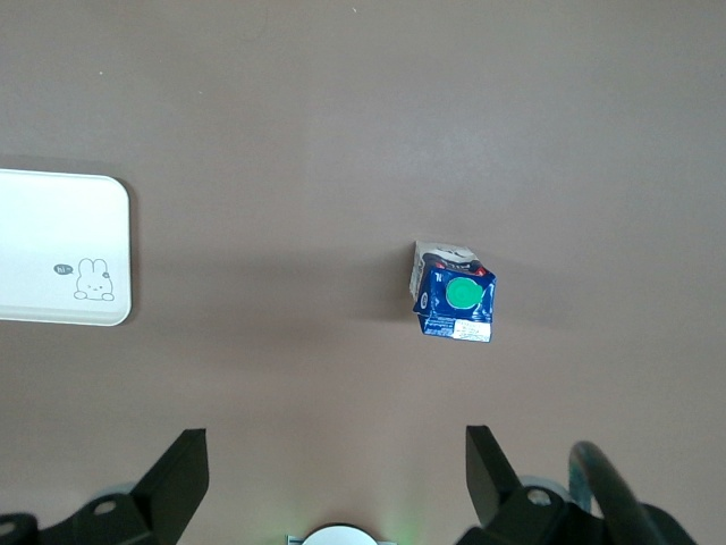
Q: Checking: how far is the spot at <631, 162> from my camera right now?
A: 61.8 cm.
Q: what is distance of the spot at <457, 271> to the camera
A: 45.4 cm.
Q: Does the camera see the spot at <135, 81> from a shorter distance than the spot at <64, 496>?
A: Yes.
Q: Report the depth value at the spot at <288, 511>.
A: 71.2 cm.
